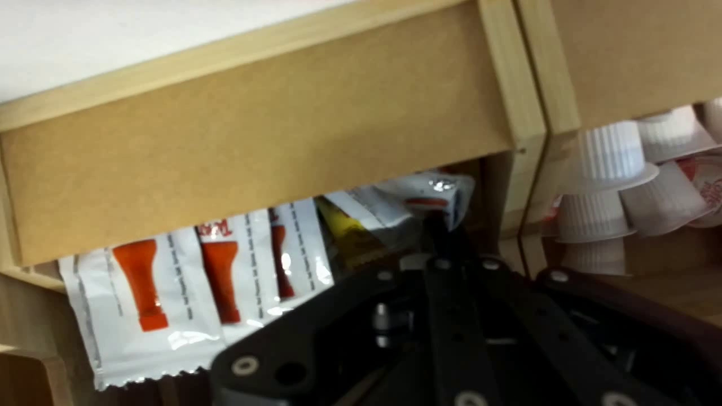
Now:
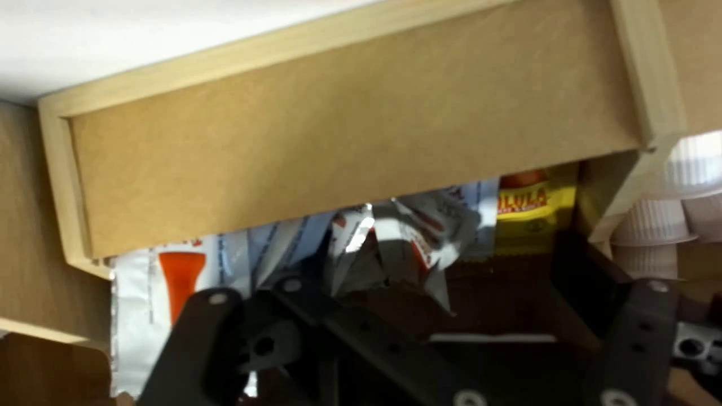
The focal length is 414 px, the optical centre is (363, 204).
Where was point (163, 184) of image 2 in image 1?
[88, 194]
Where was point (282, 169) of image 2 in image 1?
[197, 177]
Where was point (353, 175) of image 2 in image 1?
[262, 181]
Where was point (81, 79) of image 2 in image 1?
[5, 98]
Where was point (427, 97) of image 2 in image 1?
[327, 107]
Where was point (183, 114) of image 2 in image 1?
[105, 128]
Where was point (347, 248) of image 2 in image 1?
moved
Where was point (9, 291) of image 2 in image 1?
out of view
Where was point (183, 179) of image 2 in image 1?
[106, 188]
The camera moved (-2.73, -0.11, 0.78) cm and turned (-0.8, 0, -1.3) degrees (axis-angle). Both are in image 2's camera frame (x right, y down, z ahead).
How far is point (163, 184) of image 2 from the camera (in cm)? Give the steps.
Match in image 1: (88, 194)
Lens distortion: small
Without the rotation = (88, 194) rotated by (0.8, 0, 1.3) degrees = (88, 182)
Parallax in x = 88 - 163 = -75 px
Pixels from centre = 88 - 363 = -275 px
Depth = (focal length × move right - pixels from centre × move ahead) / parallax = (414 × (-2.73) - (-275) × 0.78) / (-75) = (-1130.22 - (-214.5)) / (-75) = -915.72 / (-75) = 12.2 cm
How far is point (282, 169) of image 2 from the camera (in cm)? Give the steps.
Match in image 1: (197, 177)
Lens distortion: small
Without the rotation = (197, 177) rotated by (0.8, 0, 1.3) degrees = (198, 167)
Parallax in x = 198 - 282 = -84 px
Pixels from centre = 198 - 363 = -165 px
Depth = (focal length × move right - pixels from centre × move ahead) / parallax = (414 × (-2.73) - (-165) × 0.78) / (-84) = (-1130.22 - (-128.7)) / (-84) = -1001.52 / (-84) = 11.9 cm
